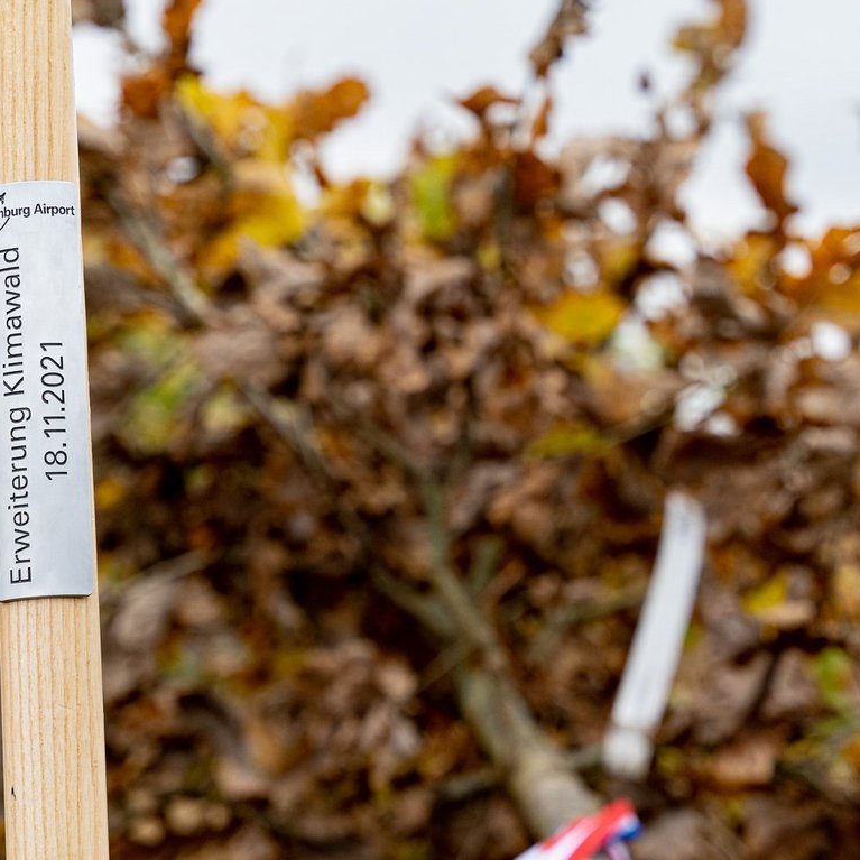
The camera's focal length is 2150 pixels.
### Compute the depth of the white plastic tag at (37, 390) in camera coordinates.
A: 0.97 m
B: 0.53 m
A

